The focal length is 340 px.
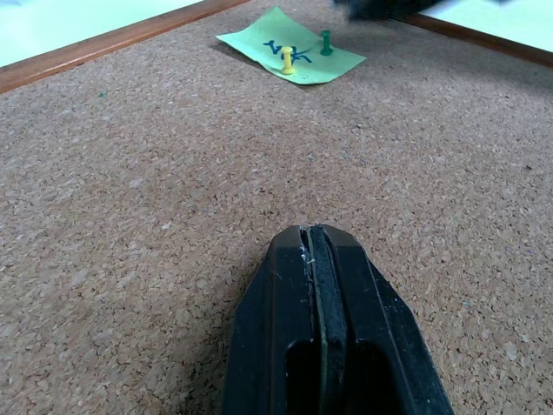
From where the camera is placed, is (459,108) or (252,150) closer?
(252,150)

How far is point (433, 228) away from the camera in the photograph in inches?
4.61

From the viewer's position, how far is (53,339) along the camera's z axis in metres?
0.085

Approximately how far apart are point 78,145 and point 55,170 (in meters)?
0.015

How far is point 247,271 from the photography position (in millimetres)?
102

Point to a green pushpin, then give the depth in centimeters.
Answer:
[326,43], 20.4 centimeters

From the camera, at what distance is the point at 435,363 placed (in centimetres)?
8.7

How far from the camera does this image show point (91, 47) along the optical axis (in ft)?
0.600

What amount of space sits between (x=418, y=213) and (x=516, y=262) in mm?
34

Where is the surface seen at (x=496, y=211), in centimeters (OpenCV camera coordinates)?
(8.0, 0.2, 12.4)

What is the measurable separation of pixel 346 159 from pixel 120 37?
150 millimetres

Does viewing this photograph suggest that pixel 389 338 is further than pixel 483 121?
No

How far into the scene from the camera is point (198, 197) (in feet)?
0.392

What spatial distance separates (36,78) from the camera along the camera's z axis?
16.2cm

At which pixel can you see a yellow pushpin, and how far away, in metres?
(287, 59), 0.182 metres

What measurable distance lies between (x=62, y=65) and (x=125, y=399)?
0.163 meters

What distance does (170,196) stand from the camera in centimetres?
11.9

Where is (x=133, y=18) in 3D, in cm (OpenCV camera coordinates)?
(-9.9, -13.1, 23.6)
